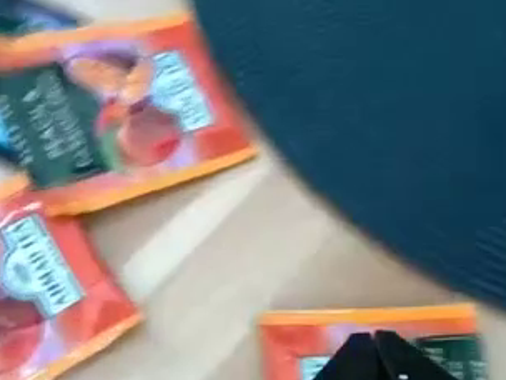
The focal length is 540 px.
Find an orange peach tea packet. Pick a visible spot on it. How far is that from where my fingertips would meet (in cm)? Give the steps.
Where the fingertips would meet: at (371, 360), depth ~ 11.0 cm
Orange peach tea packet: at (122, 117), depth ~ 18.3 cm
Ahead = object depth - fingertip depth = 18.3 - 11.0 = 7.3 cm
Right of the fingertips ~ -7.8 cm
Down from the fingertips ~ -7.0 cm
Total distance = sqrt(ahead**2 + right**2 + down**2) = sqrt(7.3**2 + (-7.8)**2 + (-7.0)**2) = 12.8 cm
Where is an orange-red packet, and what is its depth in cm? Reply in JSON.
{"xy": [29, 309], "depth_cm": 15.8}
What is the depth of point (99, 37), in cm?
19.1
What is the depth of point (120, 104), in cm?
18.4
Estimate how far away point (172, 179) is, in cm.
18.2
